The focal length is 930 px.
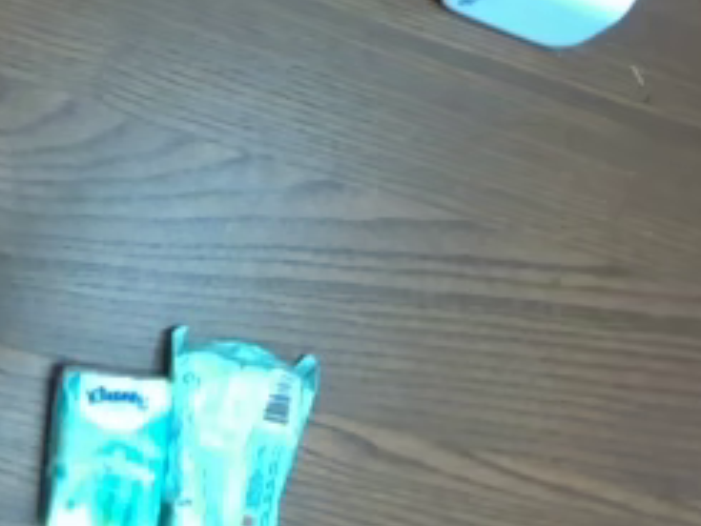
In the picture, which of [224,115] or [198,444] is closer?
[198,444]

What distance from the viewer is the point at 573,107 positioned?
555 millimetres

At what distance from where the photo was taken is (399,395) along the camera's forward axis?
506mm

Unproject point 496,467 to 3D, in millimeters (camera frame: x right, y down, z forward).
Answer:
(75, 109, 529)

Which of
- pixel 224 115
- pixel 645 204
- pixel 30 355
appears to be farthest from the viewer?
pixel 645 204

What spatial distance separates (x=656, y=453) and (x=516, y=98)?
21.7 cm

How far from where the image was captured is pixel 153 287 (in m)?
0.452

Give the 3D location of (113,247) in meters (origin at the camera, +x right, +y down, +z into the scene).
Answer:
(-0.116, -0.007, 0.444)

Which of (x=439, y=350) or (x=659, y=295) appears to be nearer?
(x=439, y=350)

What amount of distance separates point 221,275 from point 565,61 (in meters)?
0.240

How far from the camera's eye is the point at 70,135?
436 millimetres

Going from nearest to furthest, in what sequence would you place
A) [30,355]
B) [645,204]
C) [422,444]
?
[30,355] → [422,444] → [645,204]

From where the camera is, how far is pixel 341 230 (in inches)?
19.47

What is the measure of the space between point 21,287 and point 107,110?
0.096m

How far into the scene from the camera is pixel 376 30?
1.656 feet

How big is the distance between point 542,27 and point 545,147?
6.8cm

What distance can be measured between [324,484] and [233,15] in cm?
24.5

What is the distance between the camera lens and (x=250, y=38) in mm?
475

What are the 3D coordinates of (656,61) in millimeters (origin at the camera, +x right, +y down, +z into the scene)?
(179, -121, 579)

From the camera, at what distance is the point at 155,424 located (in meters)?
0.423

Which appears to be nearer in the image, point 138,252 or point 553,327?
point 138,252

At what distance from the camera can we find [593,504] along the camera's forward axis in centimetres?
55.3

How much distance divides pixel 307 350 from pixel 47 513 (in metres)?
0.152
